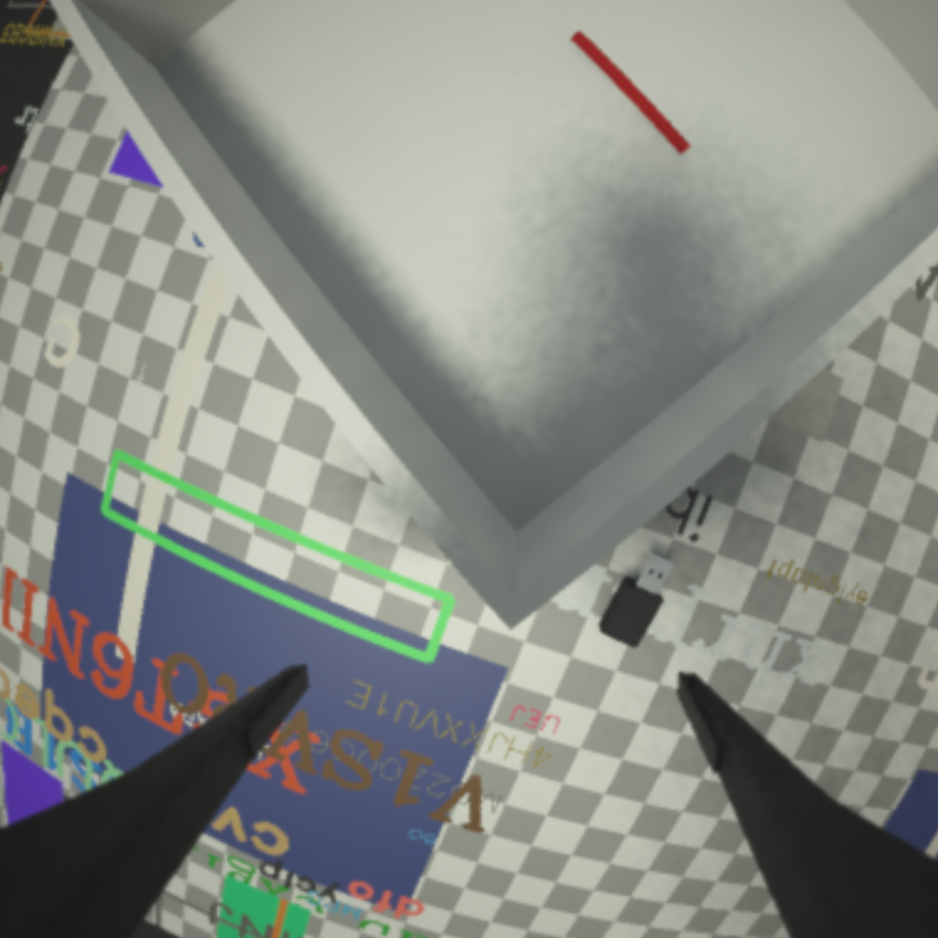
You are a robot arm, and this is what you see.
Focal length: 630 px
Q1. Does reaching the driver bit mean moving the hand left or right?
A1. Right

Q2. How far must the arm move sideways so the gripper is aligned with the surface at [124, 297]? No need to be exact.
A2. 6 inches left

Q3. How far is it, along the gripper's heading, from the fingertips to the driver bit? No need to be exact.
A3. 3 inches

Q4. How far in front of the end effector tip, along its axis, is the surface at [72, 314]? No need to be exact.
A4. 3 inches

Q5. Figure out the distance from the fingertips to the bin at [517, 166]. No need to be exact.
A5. 6 inches

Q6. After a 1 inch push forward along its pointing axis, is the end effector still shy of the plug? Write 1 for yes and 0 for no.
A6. 1

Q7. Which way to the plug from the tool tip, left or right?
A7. Right

